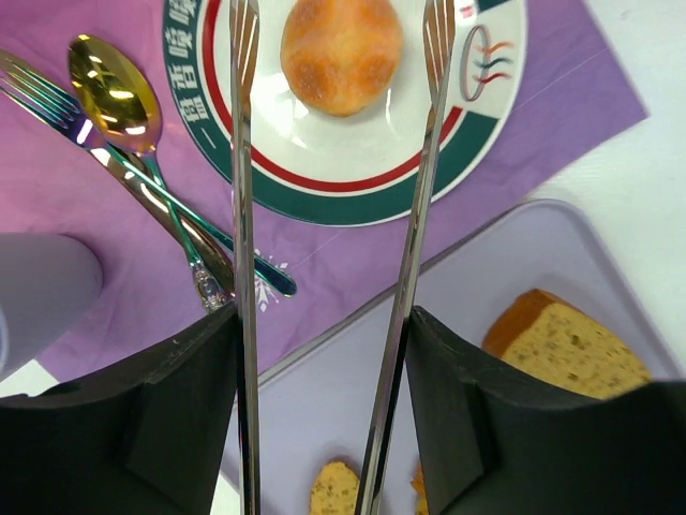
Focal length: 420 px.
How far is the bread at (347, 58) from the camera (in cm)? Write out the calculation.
Actual size ≈ 6.2 cm
Endpoints: (281, 58), (400, 58)
Apparent size = 400 - 281 = 119 px
Depth = focal length · actual size / apparent size = 420 · 6.2 / 119 = 21.9 cm
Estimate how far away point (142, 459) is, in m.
0.076
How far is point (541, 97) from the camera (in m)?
0.244
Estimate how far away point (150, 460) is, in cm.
8.0
